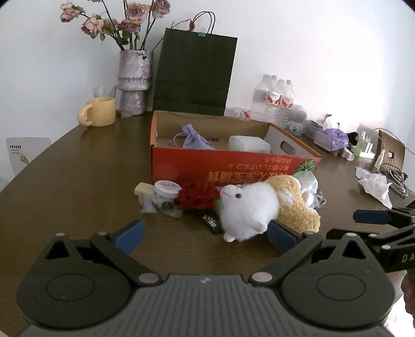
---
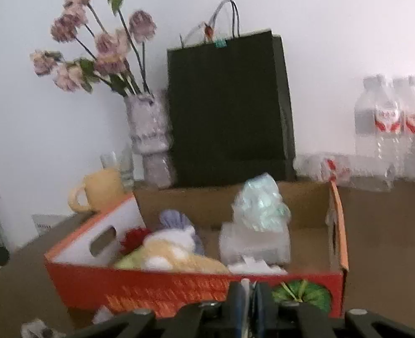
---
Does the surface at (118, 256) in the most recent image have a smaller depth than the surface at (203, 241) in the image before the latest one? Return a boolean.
False
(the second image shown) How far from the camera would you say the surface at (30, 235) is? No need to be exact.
146 cm.
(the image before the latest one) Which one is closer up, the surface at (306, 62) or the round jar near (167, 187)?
The round jar near (167, 187).
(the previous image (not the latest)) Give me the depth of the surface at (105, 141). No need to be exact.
43 cm.
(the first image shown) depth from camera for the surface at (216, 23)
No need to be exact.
59 cm.
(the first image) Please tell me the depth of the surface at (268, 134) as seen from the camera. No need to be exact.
54 cm.
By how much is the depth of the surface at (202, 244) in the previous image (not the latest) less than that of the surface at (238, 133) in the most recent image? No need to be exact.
42 cm.
